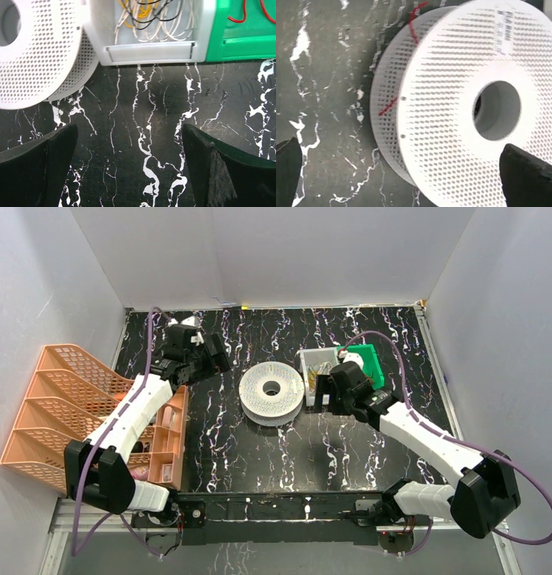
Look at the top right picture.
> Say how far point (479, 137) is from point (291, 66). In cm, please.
about 17.4 cm
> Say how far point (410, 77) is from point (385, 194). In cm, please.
about 14.0 cm
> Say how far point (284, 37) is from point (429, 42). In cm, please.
about 12.2 cm
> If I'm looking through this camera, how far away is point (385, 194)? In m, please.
about 0.338 m
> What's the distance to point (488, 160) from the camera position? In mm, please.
about 305 mm
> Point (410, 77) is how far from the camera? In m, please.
about 0.258 m
